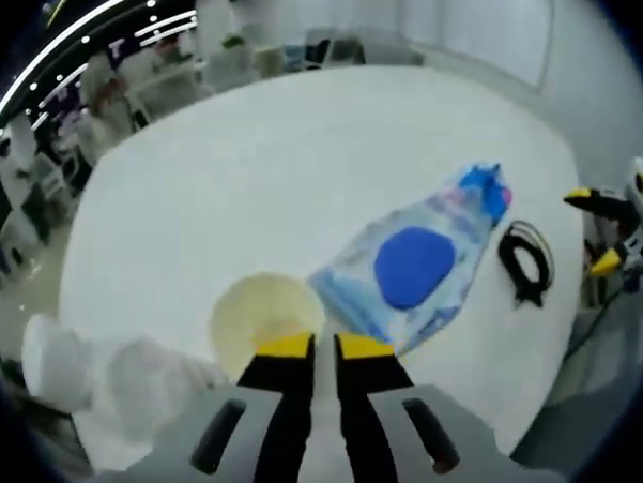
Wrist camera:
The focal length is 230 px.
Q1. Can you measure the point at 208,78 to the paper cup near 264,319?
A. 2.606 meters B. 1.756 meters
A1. A

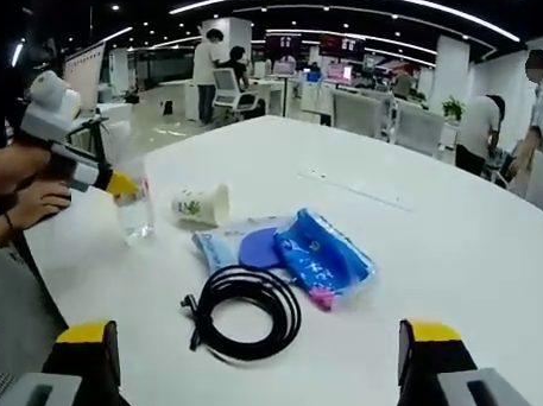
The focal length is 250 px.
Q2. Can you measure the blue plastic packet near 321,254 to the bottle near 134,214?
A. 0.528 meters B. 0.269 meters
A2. B

